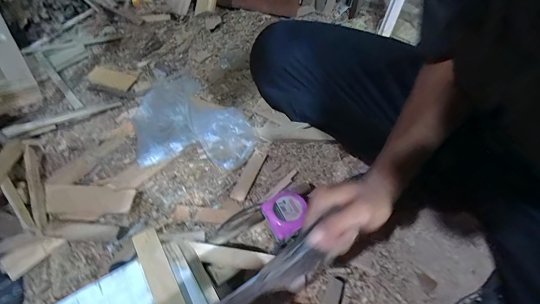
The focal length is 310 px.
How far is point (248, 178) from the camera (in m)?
0.671
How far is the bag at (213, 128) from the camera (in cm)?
75.3
